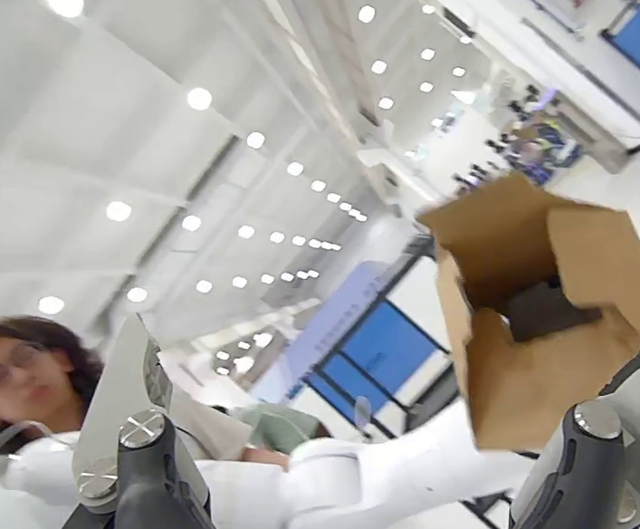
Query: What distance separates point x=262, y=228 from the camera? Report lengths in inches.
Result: 242.7
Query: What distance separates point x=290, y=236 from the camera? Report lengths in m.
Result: 6.200
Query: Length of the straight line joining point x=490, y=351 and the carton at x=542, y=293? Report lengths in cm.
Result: 3.5
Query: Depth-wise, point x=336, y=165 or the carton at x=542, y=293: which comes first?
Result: carton at x=542, y=293
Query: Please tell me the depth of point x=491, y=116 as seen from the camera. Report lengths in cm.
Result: 538.2
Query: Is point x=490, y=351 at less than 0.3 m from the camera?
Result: Yes
